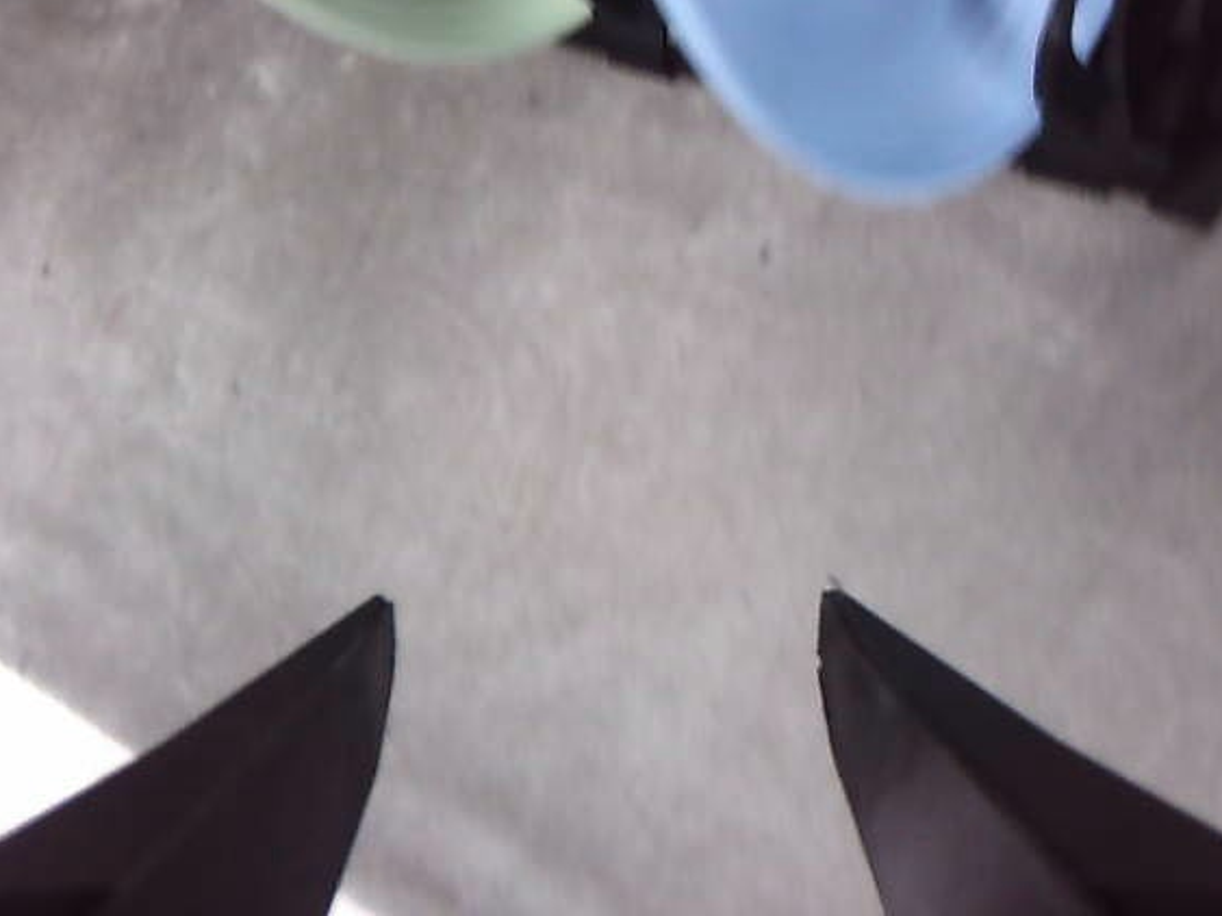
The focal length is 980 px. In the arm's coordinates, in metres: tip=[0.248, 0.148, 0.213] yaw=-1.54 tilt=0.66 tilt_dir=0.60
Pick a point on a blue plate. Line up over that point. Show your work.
Blue plate: pixel (845, 29)
Where the gripper would land: (837, 591)
Offset right in the picture ≈ 0.018 m
Offset up in the picture ≈ 0.134 m
Picture right, in the arm's axes = (cos(yaw), sin(yaw)) = (cos(-1.54), sin(-1.54)) = (0.031, -1.000)
Picture up, in the arm's axes = (-sin(yaw), cos(yaw)) = (1.000, 0.031)
Move = offset right * picture right + offset up * picture up = 0.018 * (0.031, -1.000) + 0.134 * (1.000, 0.031) = (0.135, -0.014) m
Target = tip + move = (0.248, 0.148) + (0.135, -0.014) = (0.383, 0.134) m
Distance to move = sqrt(0.135^2 + (-0.014)^2) = 0.136 m
Lined up before moving (within 0.02 m)? 0.136 >= 0.02, so no
